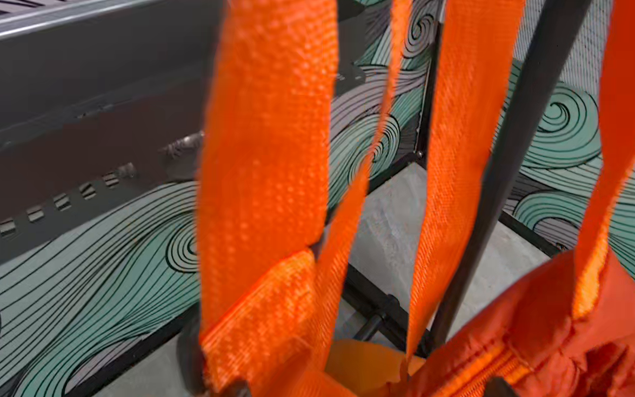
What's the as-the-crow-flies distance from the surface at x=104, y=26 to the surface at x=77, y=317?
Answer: 33.7 centimeters
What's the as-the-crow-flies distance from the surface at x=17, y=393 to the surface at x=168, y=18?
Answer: 44.8 centimeters
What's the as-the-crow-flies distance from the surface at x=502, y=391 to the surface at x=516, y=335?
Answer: 11.6 centimeters
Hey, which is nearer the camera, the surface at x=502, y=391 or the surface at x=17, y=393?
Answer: the surface at x=502, y=391
